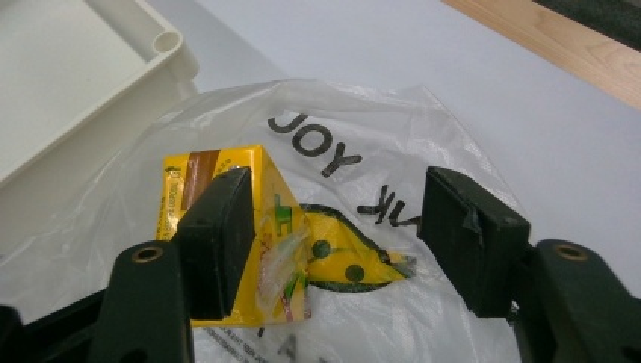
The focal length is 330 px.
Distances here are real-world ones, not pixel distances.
distance from point 298,253 to point 549,62? Roughly 24.0 centimetres
distance from point 278,102 to point 292,319? Roughly 11.1 centimetres
distance from point 346,26 to point 35,161? Roughly 24.2 centimetres
Depth to point 346,26, please. Roughly 28.6 centimetres
Which of point 292,319 and point 278,102 is at the front, depth-wise? Point 292,319
Give me the depth of point 35,161. Roughly 17.1 centimetres
